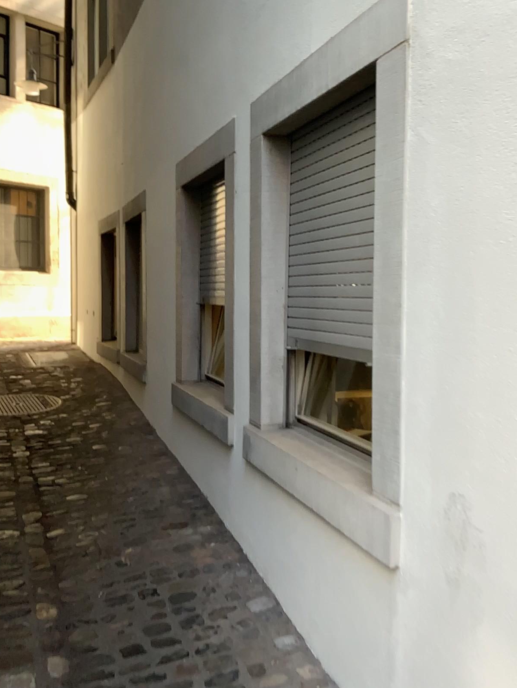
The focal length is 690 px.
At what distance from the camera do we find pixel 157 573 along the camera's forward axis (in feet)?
9.08

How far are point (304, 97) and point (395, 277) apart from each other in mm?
856

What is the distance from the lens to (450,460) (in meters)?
1.52

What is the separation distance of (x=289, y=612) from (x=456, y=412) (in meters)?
1.28

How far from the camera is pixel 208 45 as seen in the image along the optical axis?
3.41 m

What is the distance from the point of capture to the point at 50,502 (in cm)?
349

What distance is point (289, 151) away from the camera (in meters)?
2.64

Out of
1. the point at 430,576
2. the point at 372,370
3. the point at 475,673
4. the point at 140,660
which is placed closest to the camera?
the point at 475,673

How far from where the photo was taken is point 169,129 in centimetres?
425

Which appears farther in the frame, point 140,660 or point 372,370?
point 140,660

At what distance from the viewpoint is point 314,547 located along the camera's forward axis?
7.32 ft

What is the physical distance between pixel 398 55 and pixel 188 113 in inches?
91.2

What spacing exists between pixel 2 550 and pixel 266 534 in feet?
3.79

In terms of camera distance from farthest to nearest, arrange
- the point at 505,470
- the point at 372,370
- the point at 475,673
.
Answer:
the point at 372,370, the point at 475,673, the point at 505,470

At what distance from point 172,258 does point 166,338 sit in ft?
1.74

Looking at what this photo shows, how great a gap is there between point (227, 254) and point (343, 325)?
1.04 m

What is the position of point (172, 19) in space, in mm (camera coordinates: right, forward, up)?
(-530, 4209, 2007)

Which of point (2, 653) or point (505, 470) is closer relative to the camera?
point (505, 470)

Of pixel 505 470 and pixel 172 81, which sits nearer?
pixel 505 470

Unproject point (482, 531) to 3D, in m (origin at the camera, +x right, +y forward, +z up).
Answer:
(0.46, 1.41, -0.38)

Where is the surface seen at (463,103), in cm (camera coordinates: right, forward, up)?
(43, 144, 51)

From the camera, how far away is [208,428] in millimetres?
3538

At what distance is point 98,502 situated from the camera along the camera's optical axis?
3486 millimetres
